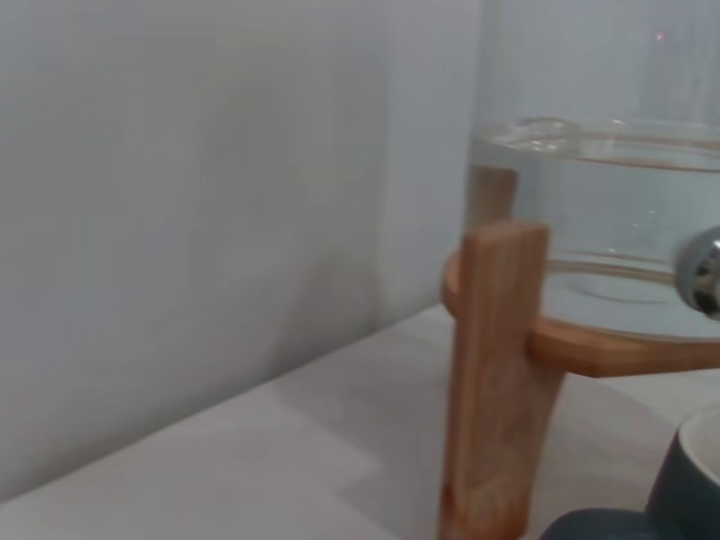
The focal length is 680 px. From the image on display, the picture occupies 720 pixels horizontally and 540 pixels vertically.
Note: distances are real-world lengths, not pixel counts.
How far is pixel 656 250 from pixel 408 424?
0.180 meters

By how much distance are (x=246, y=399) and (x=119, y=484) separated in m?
0.092

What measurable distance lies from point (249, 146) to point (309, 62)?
0.062 m

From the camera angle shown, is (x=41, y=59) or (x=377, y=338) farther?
(x=377, y=338)

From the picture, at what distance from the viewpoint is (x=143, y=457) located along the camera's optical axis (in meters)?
0.351

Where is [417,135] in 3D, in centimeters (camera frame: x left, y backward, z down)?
(-4.6, -47.9, -9.6)

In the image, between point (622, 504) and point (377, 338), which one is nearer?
point (622, 504)

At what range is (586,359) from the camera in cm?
24.8

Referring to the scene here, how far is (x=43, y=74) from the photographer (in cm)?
28.5

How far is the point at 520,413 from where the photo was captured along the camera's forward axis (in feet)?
0.887

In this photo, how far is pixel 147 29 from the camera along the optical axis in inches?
12.31

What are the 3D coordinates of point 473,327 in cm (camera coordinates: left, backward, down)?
(-4.3, -24.6, 2.0)

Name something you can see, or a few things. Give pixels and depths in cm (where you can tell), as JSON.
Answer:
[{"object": "cup", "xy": [689, 483]}, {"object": "faucet", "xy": [705, 271], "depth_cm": 23.7}]

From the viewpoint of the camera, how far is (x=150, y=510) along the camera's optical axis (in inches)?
12.35

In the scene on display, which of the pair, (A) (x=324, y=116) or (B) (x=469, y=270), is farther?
(A) (x=324, y=116)

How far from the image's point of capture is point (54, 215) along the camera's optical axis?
0.307 metres

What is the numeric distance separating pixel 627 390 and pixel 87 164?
13.11 inches

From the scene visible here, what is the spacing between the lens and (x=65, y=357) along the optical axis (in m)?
0.331
